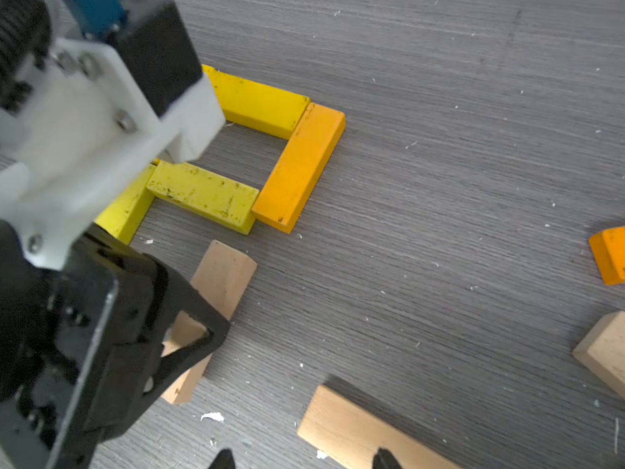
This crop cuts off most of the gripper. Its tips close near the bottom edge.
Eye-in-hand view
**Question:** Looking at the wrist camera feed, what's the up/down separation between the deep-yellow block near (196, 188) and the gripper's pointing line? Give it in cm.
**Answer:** up by 4

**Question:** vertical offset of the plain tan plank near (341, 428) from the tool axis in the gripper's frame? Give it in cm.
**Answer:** down by 6

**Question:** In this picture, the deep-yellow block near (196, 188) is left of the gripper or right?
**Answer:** left

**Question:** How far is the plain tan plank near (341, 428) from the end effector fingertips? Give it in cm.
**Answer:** 9

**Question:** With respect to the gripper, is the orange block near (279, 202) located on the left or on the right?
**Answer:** left

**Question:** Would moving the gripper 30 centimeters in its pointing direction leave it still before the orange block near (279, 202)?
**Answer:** No.

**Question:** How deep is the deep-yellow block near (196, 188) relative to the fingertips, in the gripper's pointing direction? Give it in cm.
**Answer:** 18

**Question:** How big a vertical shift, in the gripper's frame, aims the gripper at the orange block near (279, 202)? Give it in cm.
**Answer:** up by 3

